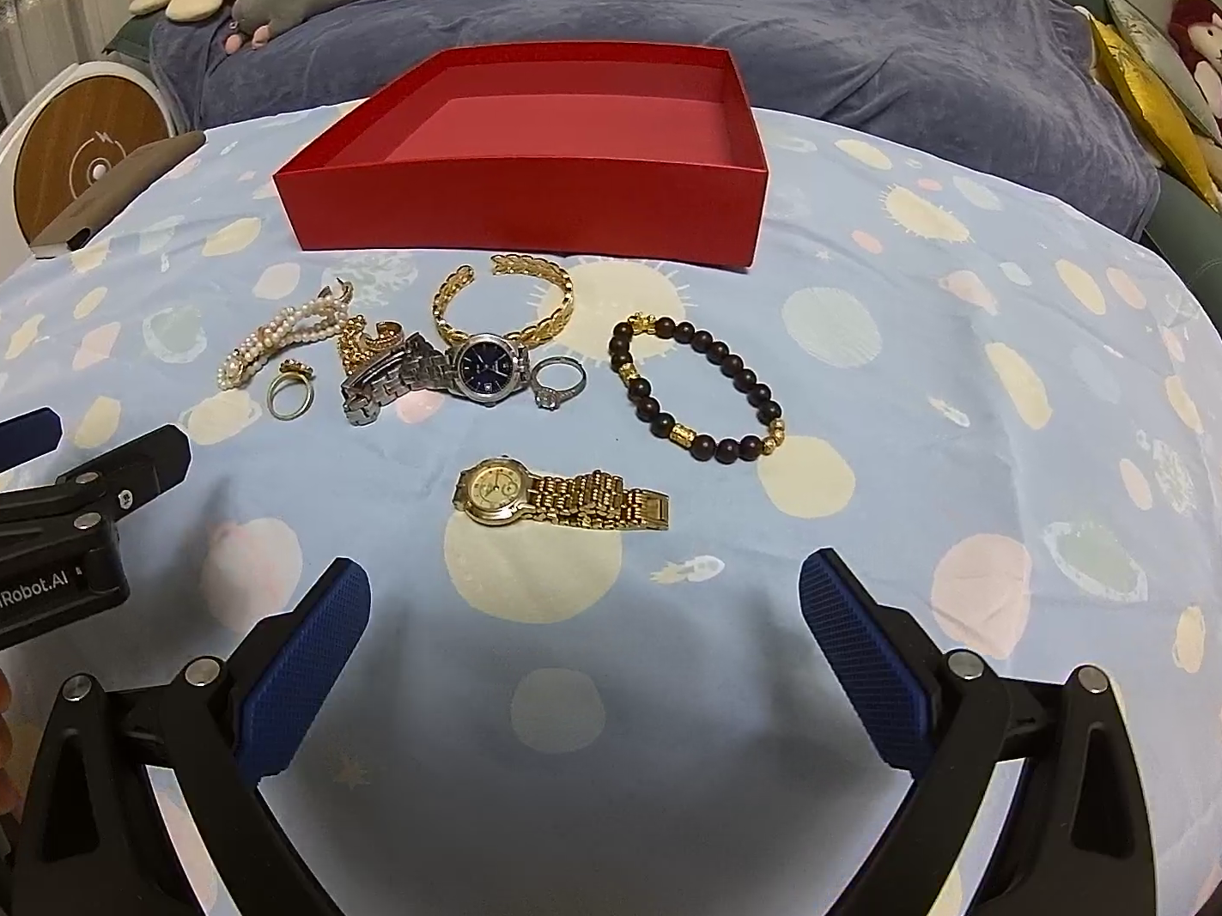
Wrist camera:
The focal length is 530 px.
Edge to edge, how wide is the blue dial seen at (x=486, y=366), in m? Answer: Maybe 0.019 m.
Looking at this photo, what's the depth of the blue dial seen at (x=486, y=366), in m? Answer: The depth is 0.183 m.
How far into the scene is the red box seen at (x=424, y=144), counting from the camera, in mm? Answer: It's 337 mm away.
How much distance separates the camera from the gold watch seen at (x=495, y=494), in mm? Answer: Estimated at 157 mm.
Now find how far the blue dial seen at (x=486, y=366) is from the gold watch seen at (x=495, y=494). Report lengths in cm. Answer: I get 4.8 cm.
